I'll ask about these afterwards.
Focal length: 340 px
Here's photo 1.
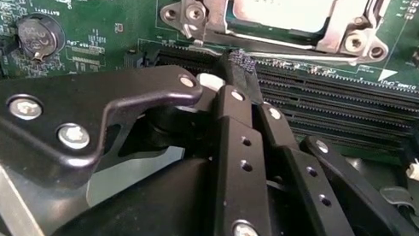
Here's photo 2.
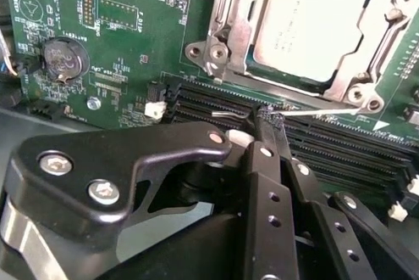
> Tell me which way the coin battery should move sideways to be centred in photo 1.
Right.
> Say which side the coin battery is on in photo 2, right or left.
Left.
